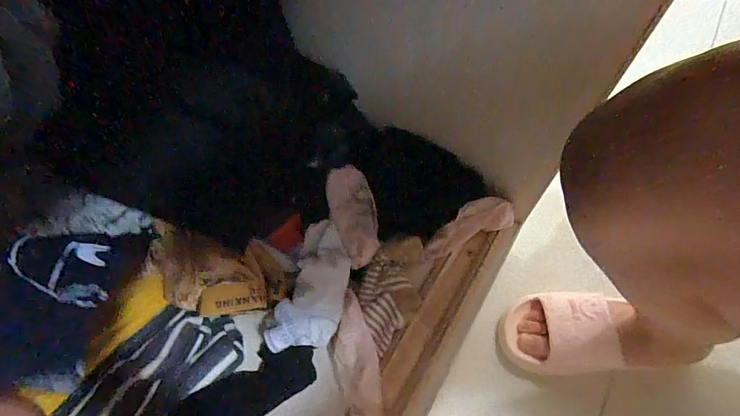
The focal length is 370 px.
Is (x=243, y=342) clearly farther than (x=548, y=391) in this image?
No

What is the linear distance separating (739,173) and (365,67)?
0.35 meters

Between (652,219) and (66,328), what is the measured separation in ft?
1.75

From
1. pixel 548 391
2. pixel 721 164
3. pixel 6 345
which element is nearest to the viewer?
pixel 721 164

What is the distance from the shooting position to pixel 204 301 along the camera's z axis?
0.40 metres

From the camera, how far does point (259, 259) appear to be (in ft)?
1.43

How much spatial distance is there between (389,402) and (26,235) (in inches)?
16.11

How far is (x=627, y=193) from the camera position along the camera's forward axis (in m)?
0.27

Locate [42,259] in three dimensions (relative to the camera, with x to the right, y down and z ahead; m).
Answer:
(-0.336, 0.053, 0.368)

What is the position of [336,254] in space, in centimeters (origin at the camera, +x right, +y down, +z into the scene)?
(-4.1, 5.6, 44.7)

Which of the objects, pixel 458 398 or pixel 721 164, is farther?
pixel 458 398

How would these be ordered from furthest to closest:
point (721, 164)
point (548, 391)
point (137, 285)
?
point (548, 391)
point (137, 285)
point (721, 164)

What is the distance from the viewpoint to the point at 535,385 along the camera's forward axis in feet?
1.68

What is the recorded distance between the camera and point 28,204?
1.184 ft

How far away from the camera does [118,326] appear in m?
0.40

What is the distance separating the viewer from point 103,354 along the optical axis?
15.17 inches

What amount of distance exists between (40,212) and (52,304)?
0.09m

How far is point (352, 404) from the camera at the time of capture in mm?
390

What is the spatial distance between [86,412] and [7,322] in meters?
0.12

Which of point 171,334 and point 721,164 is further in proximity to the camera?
point 171,334

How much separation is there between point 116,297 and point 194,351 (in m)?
0.11

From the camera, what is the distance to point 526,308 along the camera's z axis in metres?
0.54

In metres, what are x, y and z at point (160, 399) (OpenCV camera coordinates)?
(-0.225, 0.206, 0.389)
